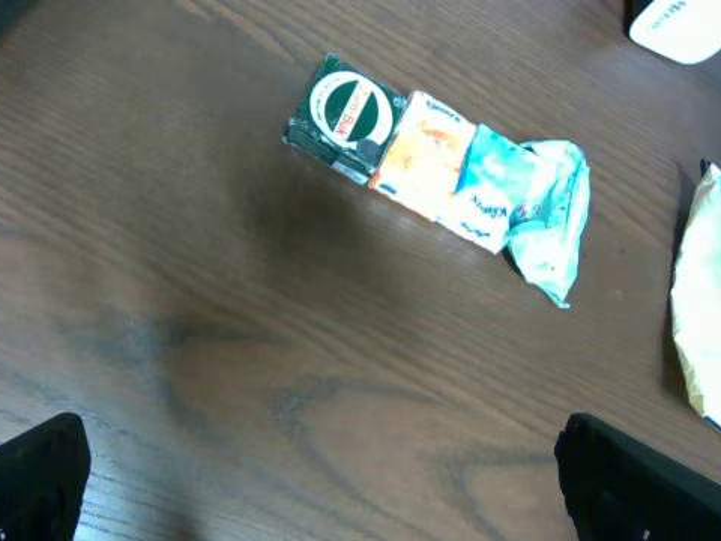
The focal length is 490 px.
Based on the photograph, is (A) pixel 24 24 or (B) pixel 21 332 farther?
(A) pixel 24 24

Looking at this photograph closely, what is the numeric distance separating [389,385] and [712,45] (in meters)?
0.433

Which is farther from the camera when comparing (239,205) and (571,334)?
(571,334)

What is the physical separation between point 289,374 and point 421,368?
8.4cm

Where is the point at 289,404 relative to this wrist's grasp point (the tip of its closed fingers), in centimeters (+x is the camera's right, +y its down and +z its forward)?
(-3.2, 4.2, 17.9)

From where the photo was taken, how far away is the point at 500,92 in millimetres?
392

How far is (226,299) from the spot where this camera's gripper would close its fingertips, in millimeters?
194

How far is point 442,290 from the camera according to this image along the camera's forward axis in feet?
1.075

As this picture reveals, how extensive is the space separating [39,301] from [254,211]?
0.127m

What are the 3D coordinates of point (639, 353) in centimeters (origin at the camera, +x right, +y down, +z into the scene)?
(20.3, 6.1, 37.4)

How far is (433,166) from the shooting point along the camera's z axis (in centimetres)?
31.6

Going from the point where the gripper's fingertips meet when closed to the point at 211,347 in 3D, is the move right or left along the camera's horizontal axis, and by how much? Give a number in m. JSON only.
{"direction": "left", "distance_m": 0.074}

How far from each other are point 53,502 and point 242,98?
10.87 inches

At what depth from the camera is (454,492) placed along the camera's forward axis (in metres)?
0.296

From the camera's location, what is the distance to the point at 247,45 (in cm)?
32.2

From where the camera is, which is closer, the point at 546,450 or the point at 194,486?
the point at 194,486

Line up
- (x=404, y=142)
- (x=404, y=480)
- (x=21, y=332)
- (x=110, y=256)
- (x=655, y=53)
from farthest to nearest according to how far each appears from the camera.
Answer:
(x=655, y=53) → (x=404, y=142) → (x=404, y=480) → (x=110, y=256) → (x=21, y=332)

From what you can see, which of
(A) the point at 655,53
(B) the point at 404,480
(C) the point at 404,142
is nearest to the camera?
(B) the point at 404,480

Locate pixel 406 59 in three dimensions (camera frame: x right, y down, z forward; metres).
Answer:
(0.033, -0.158, 0.368)

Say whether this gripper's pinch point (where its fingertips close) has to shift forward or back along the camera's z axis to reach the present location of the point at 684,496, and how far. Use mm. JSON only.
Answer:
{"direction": "back", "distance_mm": 28}

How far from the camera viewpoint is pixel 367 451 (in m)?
0.283

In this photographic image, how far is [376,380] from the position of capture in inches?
11.65

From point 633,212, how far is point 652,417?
15.8 centimetres

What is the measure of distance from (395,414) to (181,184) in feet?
0.617

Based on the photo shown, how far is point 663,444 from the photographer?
0.361 m

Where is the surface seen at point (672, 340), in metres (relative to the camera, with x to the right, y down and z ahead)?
(0.236, 0.053, 0.389)

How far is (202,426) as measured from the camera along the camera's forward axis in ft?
0.834
